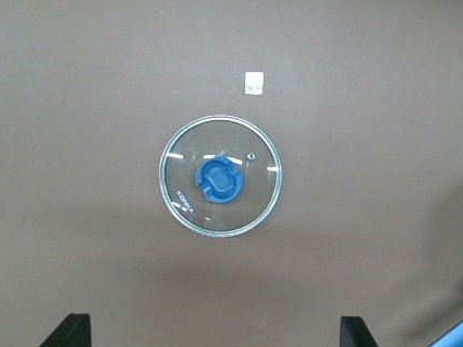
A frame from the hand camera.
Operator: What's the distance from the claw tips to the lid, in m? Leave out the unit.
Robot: 0.388
